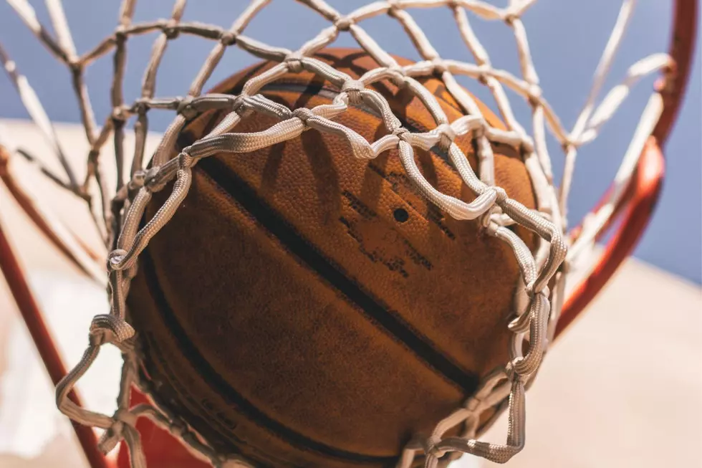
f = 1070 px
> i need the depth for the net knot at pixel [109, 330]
0.587 m
